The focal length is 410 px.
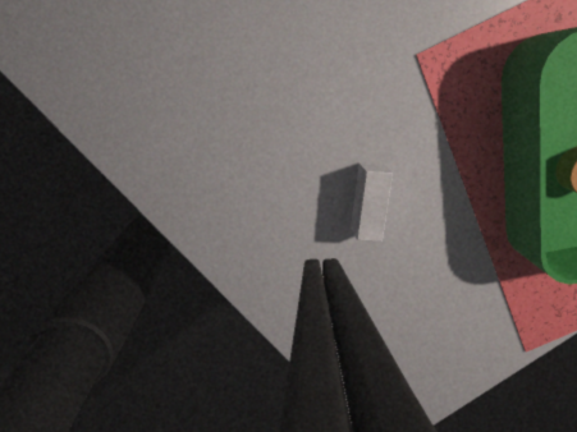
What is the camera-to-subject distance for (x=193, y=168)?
0.41 m

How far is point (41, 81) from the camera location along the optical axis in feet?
1.25

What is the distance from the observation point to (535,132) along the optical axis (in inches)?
14.09

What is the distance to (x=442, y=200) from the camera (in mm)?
439

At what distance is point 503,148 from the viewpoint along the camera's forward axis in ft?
1.37

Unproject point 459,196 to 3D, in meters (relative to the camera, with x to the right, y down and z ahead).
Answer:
(0.185, -0.022, 0.438)

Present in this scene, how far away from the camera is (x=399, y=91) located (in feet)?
1.30

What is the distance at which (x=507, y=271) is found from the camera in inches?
18.55

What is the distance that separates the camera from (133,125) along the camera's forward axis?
1.305ft

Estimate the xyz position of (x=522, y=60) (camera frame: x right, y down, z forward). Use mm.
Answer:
(214, -143, 361)

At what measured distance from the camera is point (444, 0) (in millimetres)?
367

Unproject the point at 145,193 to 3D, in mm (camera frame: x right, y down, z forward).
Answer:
(-146, -24, 423)
